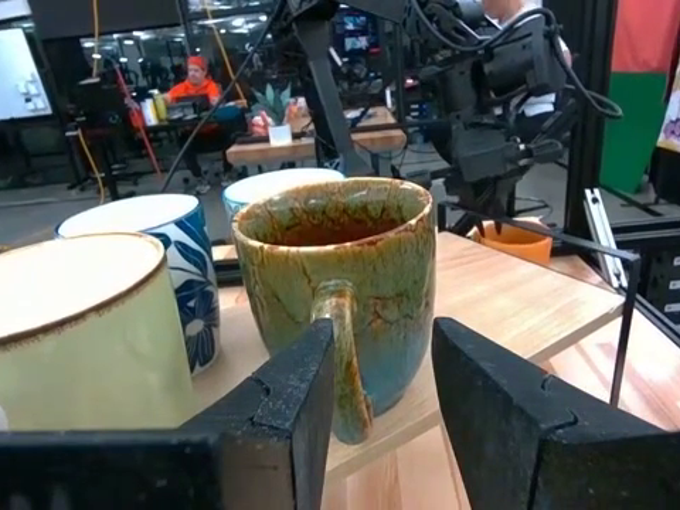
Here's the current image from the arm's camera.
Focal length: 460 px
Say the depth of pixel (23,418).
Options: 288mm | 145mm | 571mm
145mm
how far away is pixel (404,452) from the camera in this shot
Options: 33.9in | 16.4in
16.4in
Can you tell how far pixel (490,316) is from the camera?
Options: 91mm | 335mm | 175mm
335mm
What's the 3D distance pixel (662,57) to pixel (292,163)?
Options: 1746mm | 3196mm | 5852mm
3196mm
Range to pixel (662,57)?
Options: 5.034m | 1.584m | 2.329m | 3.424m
3.424m
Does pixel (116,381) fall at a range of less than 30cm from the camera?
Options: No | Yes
Yes
